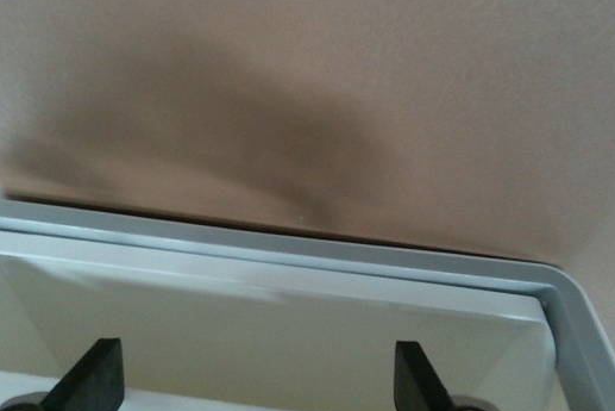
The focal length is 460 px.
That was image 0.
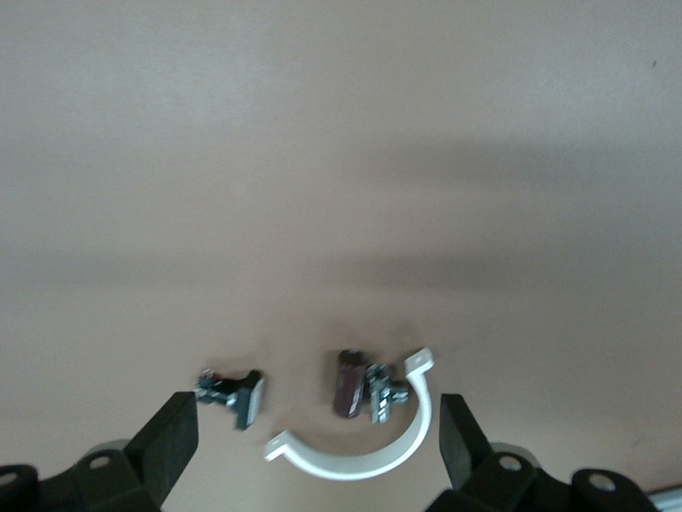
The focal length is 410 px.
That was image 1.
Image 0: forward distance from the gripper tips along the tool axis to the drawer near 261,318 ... 2 inches
